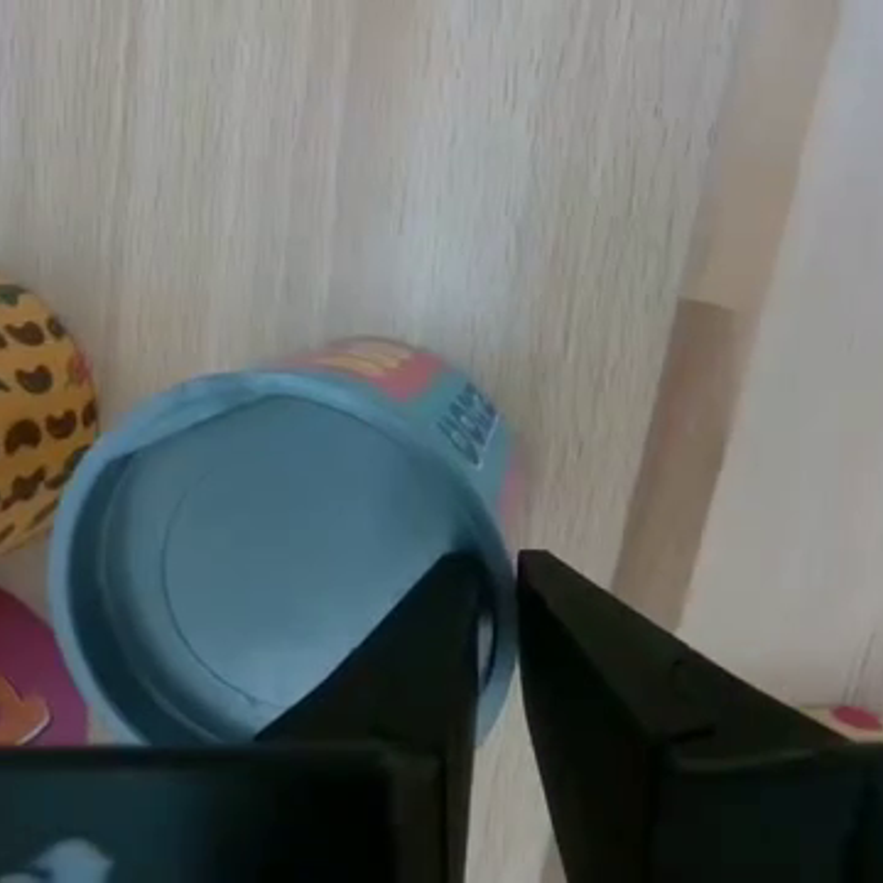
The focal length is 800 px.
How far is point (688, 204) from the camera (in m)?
0.14
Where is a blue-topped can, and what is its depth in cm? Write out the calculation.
Location: (290, 481)
Endpoints: (51, 547), (502, 536)
Size in pixels = √((502 − 51)² + (547 − 536)²) = 451 px
Real size ≈ 6.2 cm
Distance from the camera = focal length × real size / size in pixels = 800 × 6.2 / 451 = 11.0 cm
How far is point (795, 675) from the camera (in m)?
0.20
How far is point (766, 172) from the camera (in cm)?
17.8
